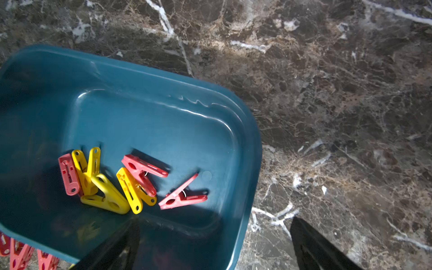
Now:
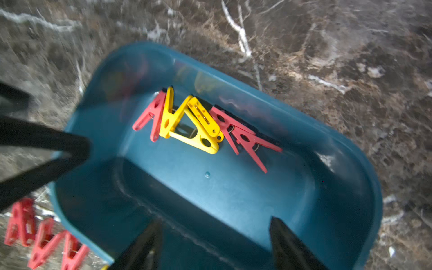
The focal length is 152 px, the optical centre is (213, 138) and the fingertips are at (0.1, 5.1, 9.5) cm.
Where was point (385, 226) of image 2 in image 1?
[316, 168]
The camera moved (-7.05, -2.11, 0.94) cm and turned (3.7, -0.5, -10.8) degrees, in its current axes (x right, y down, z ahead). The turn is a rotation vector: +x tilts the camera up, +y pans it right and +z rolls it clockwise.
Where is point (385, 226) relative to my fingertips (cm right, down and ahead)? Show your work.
Match in image 1: (316, 168)
Lens distortion: small
With the camera's turn undone = (316, 168) rotated by (-3.7, 0.5, 10.8) degrees = (311, 198)
Disparity in x = 311 - 385 = -74 px
Pixels from centre = 311 - 213 = 98 px
Depth = (focal length × move right - pixels from centre × move ahead) / disparity = (152 × (-7.05) - 98 × 0.94) / (-74) = (-1071.6 - 92.12) / (-74) = -1163.72 / (-74) = 15.7 cm
Right of the camera ≈ 17.8 cm
Down from the camera ≈ 8.5 cm
Offset = (right, down, depth) - fingertips = (17.8, 8.5, 15.7) - (0.1, 5.1, 9.5) = (17.7, 3.4, 6.2) cm
Between the fingers? no
